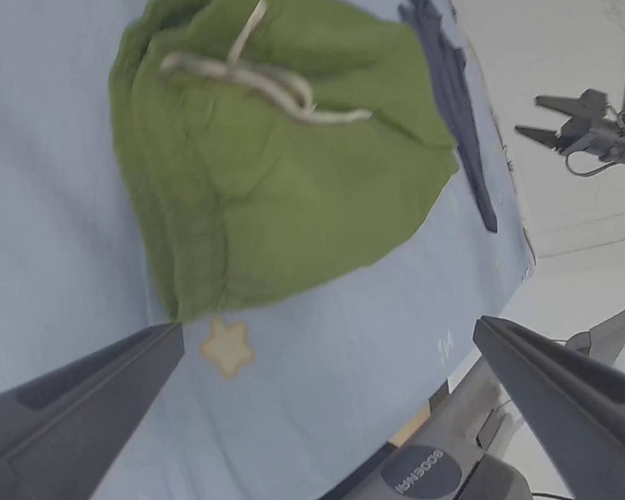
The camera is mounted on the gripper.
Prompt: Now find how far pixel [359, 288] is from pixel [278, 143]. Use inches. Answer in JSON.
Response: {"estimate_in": 6.0}

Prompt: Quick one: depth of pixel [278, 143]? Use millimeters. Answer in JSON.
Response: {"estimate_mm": 205}

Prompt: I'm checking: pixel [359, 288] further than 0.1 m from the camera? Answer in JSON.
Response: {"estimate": true}

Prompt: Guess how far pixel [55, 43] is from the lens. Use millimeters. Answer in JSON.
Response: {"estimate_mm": 129}

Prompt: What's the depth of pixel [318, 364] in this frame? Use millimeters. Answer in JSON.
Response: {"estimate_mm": 246}

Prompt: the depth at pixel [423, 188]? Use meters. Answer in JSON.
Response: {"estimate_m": 0.396}

